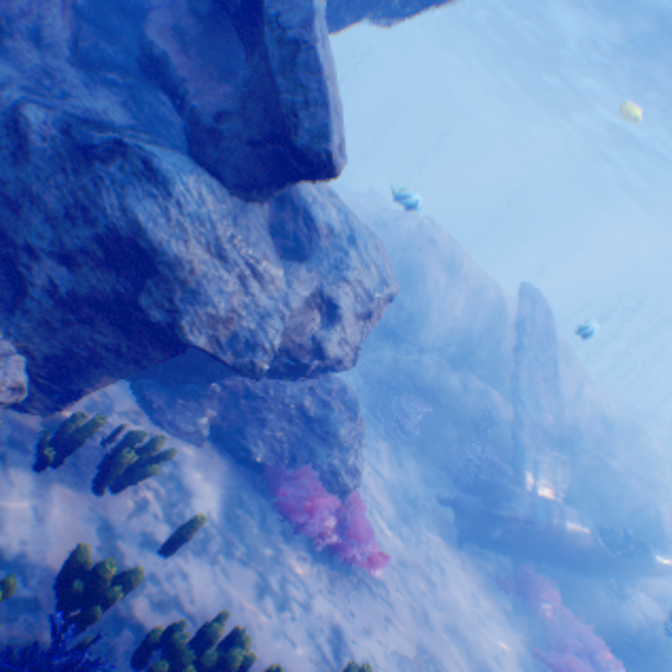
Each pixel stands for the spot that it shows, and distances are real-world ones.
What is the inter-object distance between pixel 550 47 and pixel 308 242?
31.2 meters

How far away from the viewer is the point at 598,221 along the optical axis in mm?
75746

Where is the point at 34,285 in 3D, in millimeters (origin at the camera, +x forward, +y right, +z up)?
(5928, -2504, 399)

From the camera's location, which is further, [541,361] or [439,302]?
[439,302]

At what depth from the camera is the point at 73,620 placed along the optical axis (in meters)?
5.38

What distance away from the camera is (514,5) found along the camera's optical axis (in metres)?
32.4

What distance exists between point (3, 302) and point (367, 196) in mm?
29024

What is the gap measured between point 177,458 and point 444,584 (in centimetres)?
590

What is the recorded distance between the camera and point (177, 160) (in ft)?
20.0

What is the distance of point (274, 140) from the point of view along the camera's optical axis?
20.1ft

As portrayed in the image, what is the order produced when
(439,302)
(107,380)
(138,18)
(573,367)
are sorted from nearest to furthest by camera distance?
(107,380) < (138,18) < (439,302) < (573,367)

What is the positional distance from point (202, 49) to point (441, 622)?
840 cm

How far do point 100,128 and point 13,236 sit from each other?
1237 millimetres

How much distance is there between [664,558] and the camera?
1627 cm

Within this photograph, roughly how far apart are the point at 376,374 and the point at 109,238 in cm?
1080

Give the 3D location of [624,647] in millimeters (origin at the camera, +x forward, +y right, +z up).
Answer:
(13787, 6234, -6739)

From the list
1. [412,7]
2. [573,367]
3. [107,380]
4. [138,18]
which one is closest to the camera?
[107,380]

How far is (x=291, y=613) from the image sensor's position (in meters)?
7.30

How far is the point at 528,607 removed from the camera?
44.1 feet

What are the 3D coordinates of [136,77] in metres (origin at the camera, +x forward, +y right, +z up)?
(7.96, -2.19, 2.84)

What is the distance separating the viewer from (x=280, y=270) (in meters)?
6.83

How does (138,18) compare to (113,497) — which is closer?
(113,497)

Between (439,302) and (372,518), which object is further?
(439,302)
